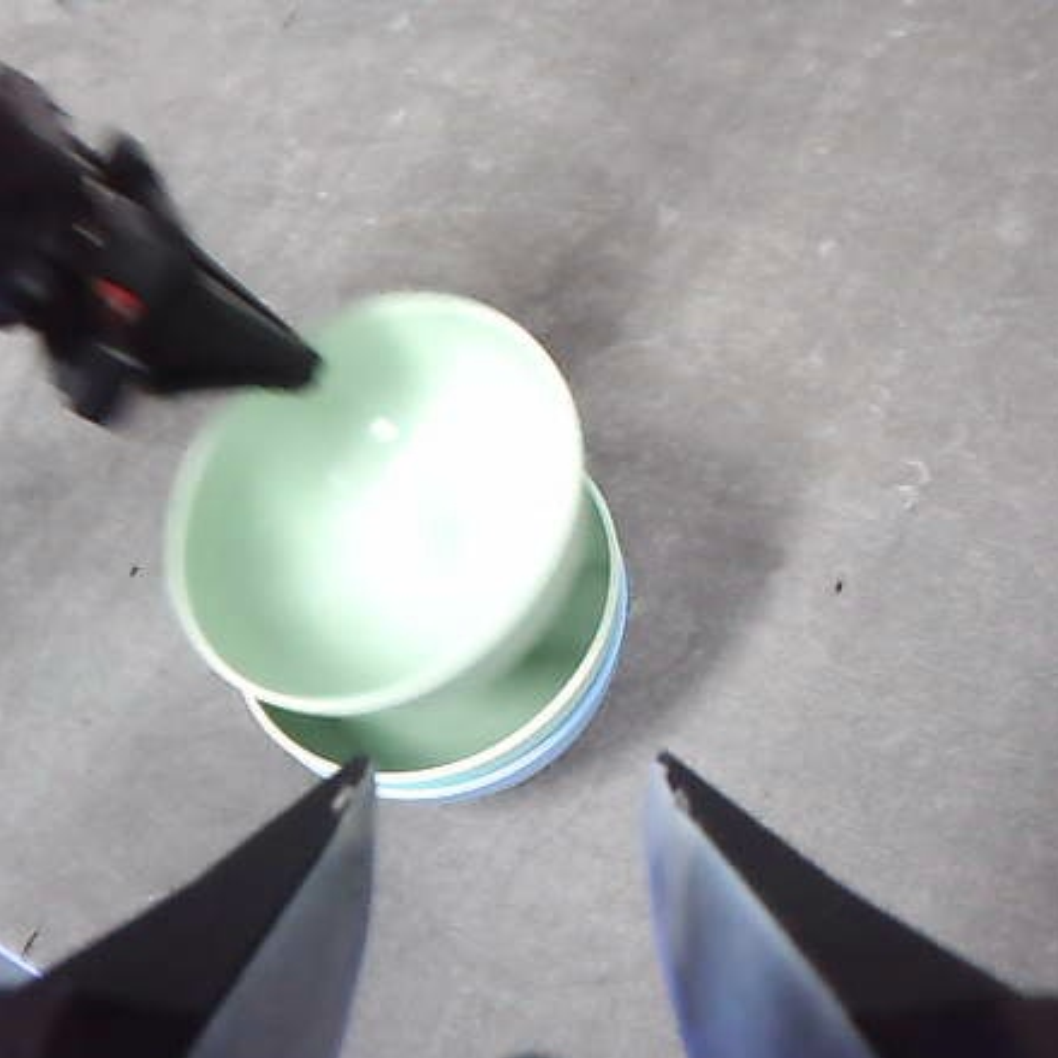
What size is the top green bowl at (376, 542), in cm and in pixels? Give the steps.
Real span ≈ 13.0 cm
Edge pixels: (210, 660), (562, 376)
Span in pixels = √((562 - 210)² + (660 - 376)²) = 452 px
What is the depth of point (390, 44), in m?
0.618
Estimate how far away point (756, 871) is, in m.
0.099
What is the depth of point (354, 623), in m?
0.348
